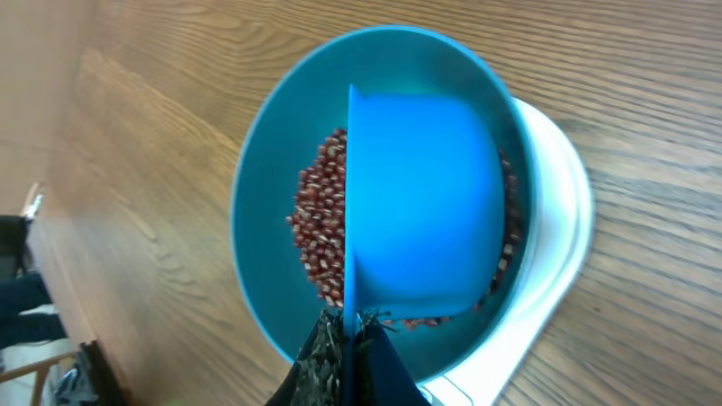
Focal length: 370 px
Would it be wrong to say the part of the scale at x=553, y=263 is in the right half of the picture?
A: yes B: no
B
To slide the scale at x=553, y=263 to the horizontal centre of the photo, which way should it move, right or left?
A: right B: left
B
